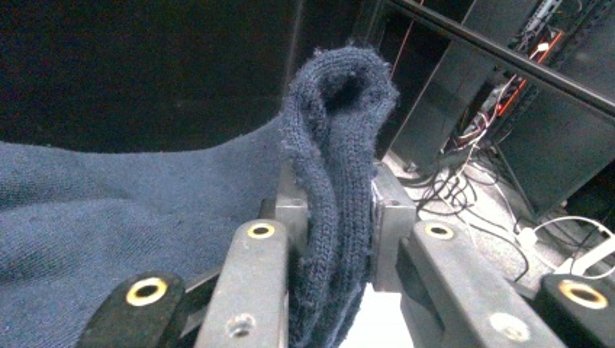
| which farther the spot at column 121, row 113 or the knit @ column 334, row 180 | the spot at column 121, row 113 |
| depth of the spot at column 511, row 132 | 5.1 ft |
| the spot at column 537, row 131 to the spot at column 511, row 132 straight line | 0.6 ft |
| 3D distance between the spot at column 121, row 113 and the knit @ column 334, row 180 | 3.2 ft |
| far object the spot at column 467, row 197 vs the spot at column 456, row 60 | the spot at column 467, row 197 |
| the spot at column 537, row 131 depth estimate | 4.5 ft |
